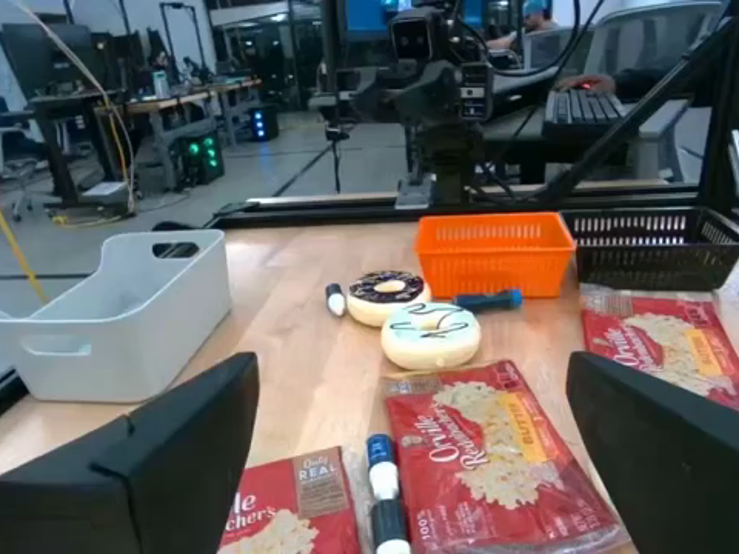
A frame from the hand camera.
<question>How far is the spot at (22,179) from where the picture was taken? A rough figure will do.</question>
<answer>4.4m.</answer>
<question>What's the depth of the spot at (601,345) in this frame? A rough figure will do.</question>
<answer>0.4m.</answer>
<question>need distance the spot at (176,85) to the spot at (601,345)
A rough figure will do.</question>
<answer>5.0m.</answer>
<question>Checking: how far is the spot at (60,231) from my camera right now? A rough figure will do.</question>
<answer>3.8m.</answer>
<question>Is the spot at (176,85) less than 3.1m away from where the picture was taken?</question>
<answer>No.</answer>
